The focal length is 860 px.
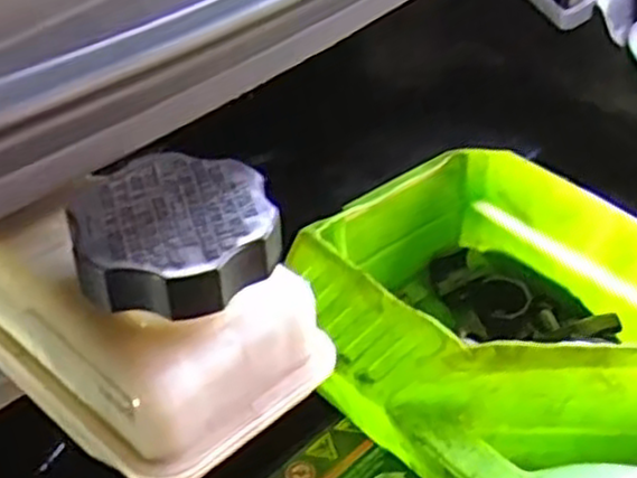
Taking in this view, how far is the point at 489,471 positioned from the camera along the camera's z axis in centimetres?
33.4

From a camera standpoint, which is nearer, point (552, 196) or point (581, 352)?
point (581, 352)

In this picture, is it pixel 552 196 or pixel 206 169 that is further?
pixel 552 196

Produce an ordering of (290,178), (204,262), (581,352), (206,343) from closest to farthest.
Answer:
(204,262) < (206,343) < (581,352) < (290,178)

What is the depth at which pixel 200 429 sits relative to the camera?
0.859ft

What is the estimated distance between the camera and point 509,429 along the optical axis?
0.363m

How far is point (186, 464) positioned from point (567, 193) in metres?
0.254

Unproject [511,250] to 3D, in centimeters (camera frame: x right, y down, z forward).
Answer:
(11.2, 0.6, 49.0)

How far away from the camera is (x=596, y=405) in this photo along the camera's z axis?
35.4cm

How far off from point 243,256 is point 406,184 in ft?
0.714

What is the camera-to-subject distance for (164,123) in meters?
0.286

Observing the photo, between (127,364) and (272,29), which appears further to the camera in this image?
(272,29)

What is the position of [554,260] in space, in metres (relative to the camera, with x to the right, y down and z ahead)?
(0.130, 0.012, 0.465)

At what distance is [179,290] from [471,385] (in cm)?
16.3

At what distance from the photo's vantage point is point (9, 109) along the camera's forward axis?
0.248 meters

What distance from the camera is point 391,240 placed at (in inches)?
18.31

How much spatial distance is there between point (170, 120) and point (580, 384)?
0.644 feet

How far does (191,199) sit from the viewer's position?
256 millimetres

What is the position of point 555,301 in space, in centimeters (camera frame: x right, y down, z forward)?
(13.3, 3.5, 47.2)

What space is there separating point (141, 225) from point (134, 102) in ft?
0.164

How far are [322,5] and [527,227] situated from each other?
0.203m

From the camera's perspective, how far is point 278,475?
41.0 centimetres

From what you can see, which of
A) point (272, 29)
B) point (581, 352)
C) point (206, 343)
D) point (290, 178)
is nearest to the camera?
point (206, 343)
